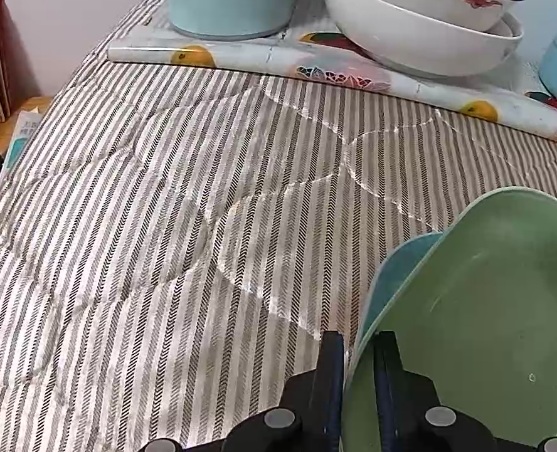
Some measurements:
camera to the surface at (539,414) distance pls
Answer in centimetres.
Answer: Looks like 11.7 cm.
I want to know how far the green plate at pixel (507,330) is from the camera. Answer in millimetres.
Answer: The camera is 129 mm from the green plate at pixel (507,330).
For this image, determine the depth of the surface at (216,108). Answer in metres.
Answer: The depth is 0.281 m.
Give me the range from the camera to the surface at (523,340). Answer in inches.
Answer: Close to 5.0 in.
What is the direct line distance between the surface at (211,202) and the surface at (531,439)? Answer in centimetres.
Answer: Somewhere around 21.2 cm.
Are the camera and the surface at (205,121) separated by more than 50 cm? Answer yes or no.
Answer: No
